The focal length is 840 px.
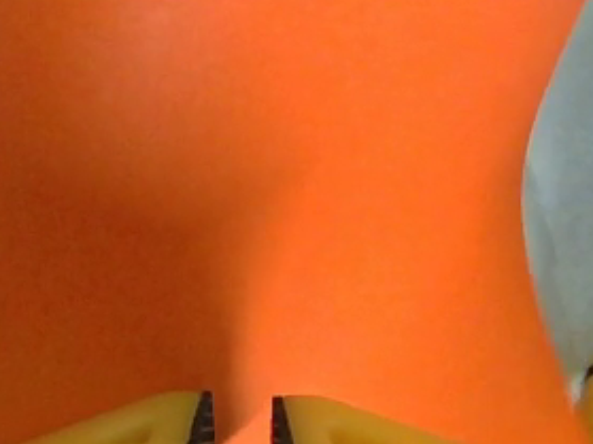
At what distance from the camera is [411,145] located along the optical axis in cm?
11.0

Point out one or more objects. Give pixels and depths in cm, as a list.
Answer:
- paper (207, 39): 8.7 cm

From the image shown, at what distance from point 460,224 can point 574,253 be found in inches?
1.39

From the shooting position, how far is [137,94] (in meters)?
0.083

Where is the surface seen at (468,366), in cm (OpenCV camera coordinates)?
(2.5, 2.0, 12.6)

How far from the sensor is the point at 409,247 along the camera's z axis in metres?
0.113

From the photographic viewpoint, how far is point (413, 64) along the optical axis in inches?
4.23

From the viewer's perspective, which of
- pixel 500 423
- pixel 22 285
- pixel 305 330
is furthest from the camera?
pixel 500 423

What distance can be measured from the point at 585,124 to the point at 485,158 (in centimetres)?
3.0

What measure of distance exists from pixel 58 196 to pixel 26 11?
0.018 meters

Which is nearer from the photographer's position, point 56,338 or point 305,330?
point 56,338

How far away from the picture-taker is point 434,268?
0.117 m

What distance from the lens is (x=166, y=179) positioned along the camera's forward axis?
3.44 inches

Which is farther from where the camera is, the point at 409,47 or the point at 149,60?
the point at 409,47

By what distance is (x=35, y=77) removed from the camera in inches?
2.99

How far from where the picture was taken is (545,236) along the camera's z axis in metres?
0.138

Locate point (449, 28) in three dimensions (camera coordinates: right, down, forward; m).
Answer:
(0.020, -0.026, 0.110)

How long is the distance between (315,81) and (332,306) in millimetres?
28
